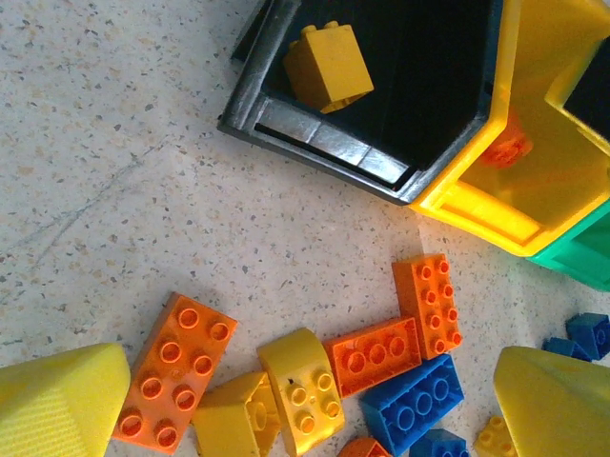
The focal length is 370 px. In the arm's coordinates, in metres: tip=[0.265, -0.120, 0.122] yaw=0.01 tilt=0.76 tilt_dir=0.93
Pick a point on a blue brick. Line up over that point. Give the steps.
Blue brick: at (412, 405)
Spot straight below the gripper: (211, 319)
Offset right in the image ≈ 0.121 m
Offset up in the image ≈ -0.057 m
Image right, in the arm's axes = (cos(yaw), sin(yaw)) = (cos(0.01), sin(0.01)) = (1.000, 0.010)
Image up, in the arm's axes = (-sin(yaw), cos(yaw)) = (-0.010, 1.000)
Move = offset right × image right + offset up × image up = 0.121 × (1.000, 0.010) + (-0.057) × (-0.010, 1.000) = (0.122, -0.056) m
Goal = tip + move = (0.265, -0.120) + (0.122, -0.056) = (0.387, -0.176) m
Distance to move = √(0.122² + (-0.056)²) = 0.134 m
Lined up to begin with (within 0.02 m)? 0.134 ≥ 0.02, so no
